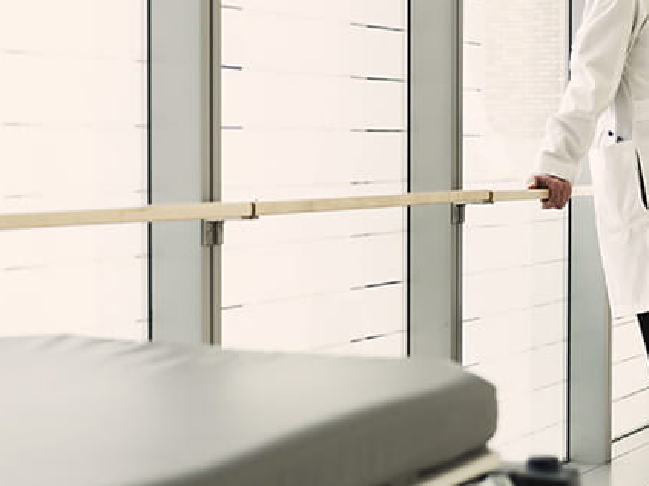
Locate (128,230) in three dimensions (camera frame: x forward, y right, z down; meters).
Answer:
(2.87, -0.35, -0.02)

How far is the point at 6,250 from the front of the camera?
262 cm

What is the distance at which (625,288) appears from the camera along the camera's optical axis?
3.79 metres

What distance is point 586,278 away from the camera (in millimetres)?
4562

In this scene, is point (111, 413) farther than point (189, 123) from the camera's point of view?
No

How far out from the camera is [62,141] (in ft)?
9.06

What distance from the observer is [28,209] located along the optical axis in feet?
8.84

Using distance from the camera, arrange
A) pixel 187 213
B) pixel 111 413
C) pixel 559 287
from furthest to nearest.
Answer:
1. pixel 559 287
2. pixel 187 213
3. pixel 111 413

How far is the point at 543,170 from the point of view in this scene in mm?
3523

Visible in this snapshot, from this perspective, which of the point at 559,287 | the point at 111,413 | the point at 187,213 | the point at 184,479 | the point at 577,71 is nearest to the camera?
the point at 184,479

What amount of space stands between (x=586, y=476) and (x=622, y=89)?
1181 mm

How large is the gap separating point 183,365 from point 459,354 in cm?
207

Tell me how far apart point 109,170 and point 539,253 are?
186 centimetres

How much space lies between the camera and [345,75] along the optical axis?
3.52 meters

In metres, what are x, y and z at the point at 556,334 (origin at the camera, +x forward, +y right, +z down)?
(4.54, 0.66, 0.26)

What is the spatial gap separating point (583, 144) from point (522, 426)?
3.22 ft

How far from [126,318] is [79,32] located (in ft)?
1.67

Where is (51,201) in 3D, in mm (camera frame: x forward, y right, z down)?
(2739, -464, -70)

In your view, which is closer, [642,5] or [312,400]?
[312,400]

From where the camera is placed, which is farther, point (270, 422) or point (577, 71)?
point (577, 71)

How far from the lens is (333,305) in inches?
135

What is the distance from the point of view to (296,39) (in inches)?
132

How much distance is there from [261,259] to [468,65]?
3.68ft
